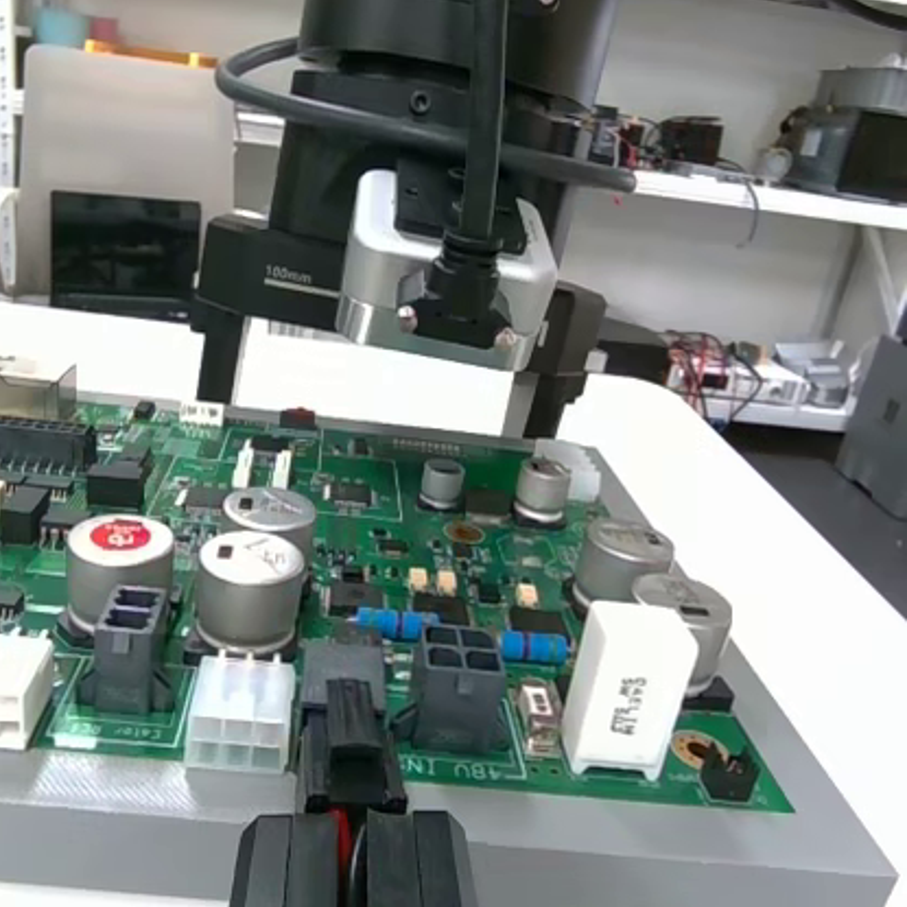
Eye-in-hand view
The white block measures 0.6 in across.
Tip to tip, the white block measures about 1.0 in.
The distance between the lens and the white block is 5.0 in.
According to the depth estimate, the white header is 4.8 in from the camera.
